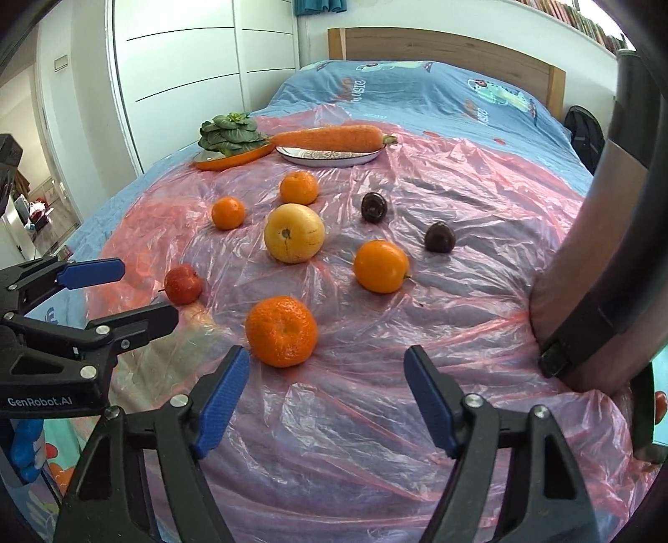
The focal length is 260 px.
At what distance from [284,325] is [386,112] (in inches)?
31.32

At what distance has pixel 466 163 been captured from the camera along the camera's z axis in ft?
1.17

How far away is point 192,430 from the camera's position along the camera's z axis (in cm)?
6.1

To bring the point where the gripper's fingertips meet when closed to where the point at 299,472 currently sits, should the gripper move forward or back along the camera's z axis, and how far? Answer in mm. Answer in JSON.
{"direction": "back", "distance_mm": 27}

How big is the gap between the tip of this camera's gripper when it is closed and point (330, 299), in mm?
62

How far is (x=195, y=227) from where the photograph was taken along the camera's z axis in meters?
0.25

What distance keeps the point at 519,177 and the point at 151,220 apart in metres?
0.57

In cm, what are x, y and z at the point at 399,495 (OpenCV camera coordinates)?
(3.7, 10.7, 9.0)

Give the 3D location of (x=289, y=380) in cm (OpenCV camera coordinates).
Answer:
(-2.2, 6.0, 14.5)

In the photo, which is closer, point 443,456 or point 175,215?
point 443,456

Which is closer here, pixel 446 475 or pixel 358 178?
pixel 446 475

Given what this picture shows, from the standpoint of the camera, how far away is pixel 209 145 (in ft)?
1.30

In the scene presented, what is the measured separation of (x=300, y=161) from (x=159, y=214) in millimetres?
217

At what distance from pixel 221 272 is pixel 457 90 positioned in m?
1.13

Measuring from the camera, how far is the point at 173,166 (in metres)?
0.41

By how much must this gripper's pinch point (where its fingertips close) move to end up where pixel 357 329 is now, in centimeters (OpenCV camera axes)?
(2.0, -0.4, 3.8)

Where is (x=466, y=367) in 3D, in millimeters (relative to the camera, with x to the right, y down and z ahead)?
(86, 54, 135)

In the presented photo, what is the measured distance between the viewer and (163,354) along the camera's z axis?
6.13 inches

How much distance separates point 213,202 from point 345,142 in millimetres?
223

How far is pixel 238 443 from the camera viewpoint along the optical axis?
11.3 centimetres

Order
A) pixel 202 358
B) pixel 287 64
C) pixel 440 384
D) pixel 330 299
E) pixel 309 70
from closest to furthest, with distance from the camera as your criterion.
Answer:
pixel 440 384 → pixel 202 358 → pixel 330 299 → pixel 309 70 → pixel 287 64

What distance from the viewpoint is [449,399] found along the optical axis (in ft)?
0.23

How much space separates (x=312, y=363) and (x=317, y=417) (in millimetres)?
38

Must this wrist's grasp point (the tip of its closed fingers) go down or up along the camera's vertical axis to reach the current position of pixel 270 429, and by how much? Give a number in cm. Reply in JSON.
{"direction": "down", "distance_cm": 4.4}

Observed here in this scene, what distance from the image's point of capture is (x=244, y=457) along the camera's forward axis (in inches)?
4.21

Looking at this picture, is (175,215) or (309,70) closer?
(175,215)

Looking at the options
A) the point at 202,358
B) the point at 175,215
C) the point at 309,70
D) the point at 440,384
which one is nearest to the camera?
the point at 440,384
